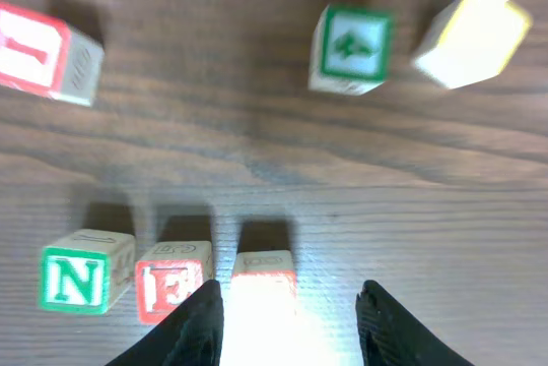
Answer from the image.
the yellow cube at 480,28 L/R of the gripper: Right.
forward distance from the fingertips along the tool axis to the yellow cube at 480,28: 0.091 meters.
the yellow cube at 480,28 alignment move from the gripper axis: 0.087 meters to the right; 0.070 meters up.
